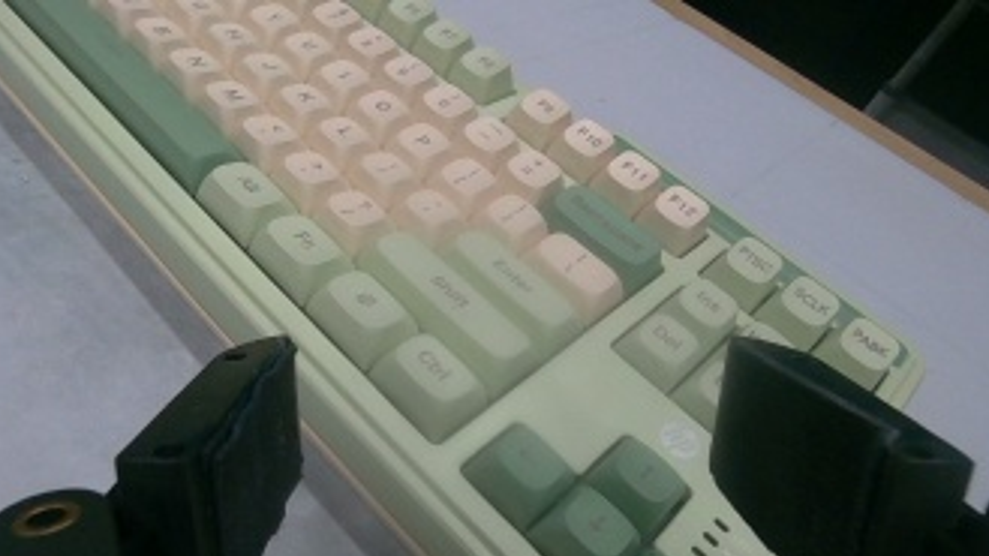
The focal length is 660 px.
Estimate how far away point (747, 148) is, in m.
0.324
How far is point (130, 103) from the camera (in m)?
0.179
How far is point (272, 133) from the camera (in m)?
0.182
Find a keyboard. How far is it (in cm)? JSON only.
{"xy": [389, 208], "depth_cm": 18.0}
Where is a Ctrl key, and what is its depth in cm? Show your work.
Location: (419, 374)
Endpoints: (393, 348), (463, 418)
Size in pixels = √((463 - 393)² + (418 - 348)²) = 99 px
Real size ≈ 2.2 cm
Distance = focal length · real size / size in pixels = 660 · 2.2 / 99 = 14.7 cm
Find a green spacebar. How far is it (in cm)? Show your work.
Location: (139, 97)
Endpoints: (102, 101), (143, 61)
Size in pixels = √((143 - 102)² + (101 - 61)²) = 57 px
Real size ≈ 1.7 cm
Distance = focal length · real size / size in pixels = 660 · 1.7 / 57 = 19.7 cm
